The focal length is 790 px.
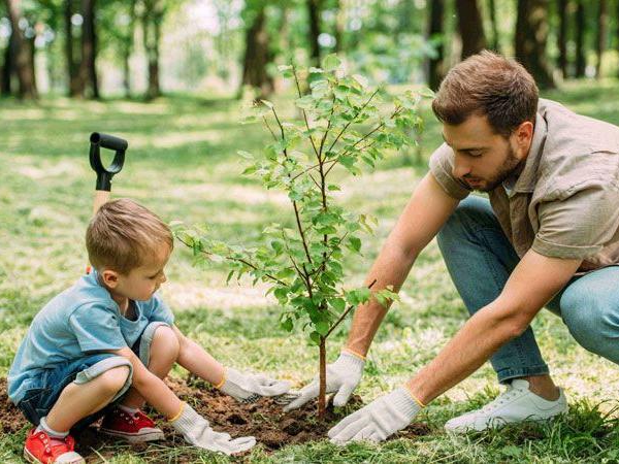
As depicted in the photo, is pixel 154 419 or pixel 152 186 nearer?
pixel 154 419

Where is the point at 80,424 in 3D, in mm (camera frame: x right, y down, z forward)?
(-827, 697, 2881)

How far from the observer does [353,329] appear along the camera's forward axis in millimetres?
3147

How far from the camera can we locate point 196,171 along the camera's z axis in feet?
38.6

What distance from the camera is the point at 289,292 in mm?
2762

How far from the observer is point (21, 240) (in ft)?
21.5

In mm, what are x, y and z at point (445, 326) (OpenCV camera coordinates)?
(778, 541, 4516)

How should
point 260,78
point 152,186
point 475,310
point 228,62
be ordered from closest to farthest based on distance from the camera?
point 475,310 → point 152,186 → point 260,78 → point 228,62

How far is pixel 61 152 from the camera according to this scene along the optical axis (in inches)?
525

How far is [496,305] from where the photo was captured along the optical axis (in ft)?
8.64

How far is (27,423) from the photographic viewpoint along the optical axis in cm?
312

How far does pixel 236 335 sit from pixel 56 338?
1.69m

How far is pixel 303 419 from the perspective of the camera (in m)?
3.17

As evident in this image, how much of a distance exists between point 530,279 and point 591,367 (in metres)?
1.37

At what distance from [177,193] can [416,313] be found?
17.8 ft

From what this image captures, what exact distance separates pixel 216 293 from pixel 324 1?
15223 mm

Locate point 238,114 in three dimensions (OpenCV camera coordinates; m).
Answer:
(-0.24, -0.40, 2.70)

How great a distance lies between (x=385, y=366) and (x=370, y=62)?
693cm

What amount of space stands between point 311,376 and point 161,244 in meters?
1.31

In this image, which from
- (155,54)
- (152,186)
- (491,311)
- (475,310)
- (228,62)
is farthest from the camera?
(228,62)

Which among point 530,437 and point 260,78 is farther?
point 260,78

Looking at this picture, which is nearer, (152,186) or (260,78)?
(152,186)

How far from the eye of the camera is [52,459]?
2716 mm
